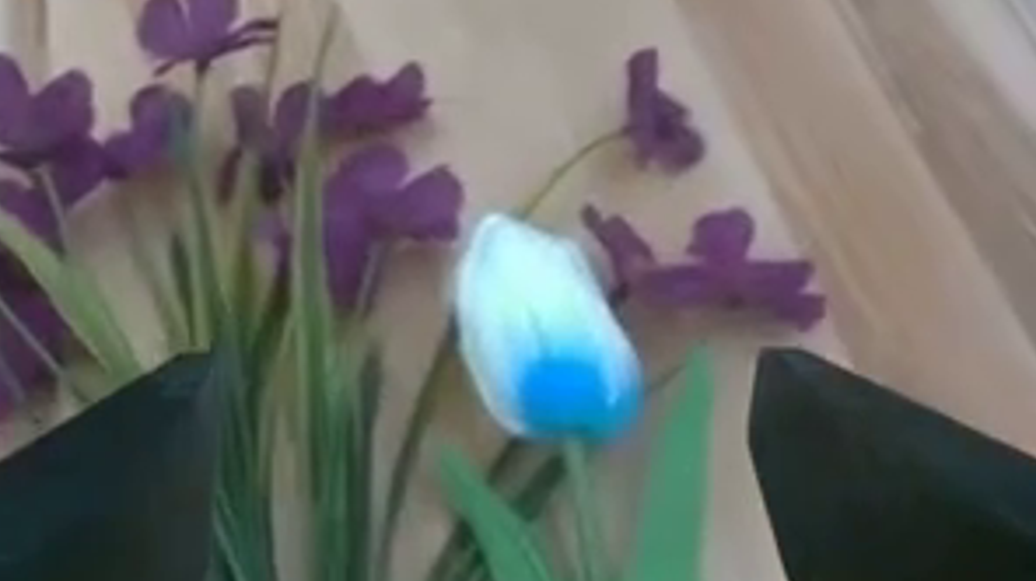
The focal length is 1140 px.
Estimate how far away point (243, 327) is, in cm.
26.2
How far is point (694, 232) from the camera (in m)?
0.276
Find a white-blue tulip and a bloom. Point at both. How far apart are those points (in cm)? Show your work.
White-blue tulip: pixel (544, 344), depth ≈ 22.7 cm
Bloom: pixel (194, 33), depth ≈ 31.5 cm
Difference in the image plane ≈ 11.3 cm
Depth difference = 31.5 - 22.7 = 8.8 cm
Distance = √(difference in the image plane² + depth difference²) = √(11.3² + 8.8²) = 14.3 cm
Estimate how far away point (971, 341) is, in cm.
26.0
